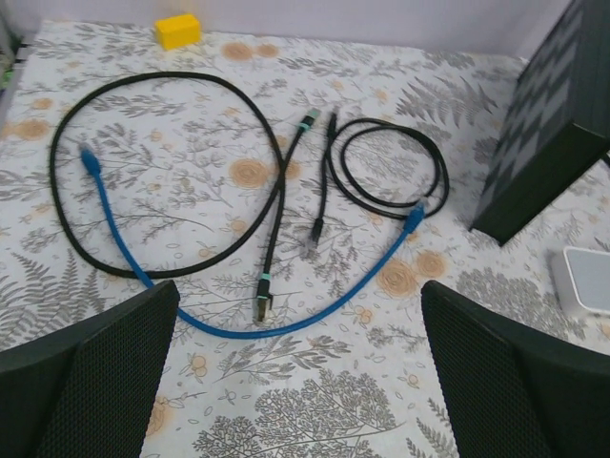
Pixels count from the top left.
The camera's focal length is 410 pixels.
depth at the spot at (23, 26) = 19.9 inches.
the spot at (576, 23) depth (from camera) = 16.5 inches.
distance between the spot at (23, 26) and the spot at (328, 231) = 18.1 inches.
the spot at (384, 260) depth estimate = 15.1 inches.
